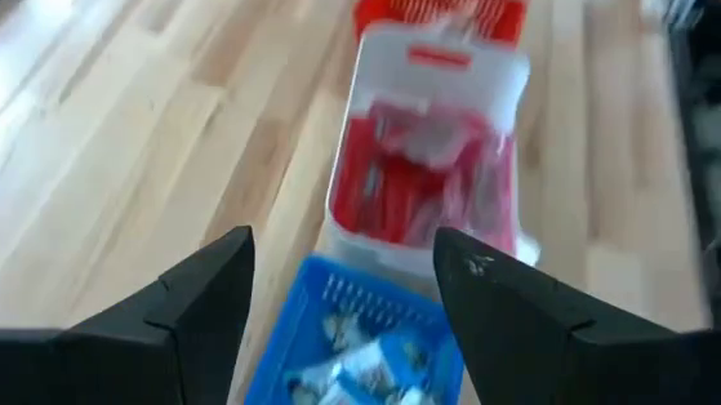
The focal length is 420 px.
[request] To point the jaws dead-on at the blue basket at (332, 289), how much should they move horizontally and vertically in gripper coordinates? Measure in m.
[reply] 0.004 m right, 0.120 m down
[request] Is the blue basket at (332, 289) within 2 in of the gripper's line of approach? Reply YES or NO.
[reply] NO
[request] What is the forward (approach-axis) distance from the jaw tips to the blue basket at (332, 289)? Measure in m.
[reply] 0.153 m
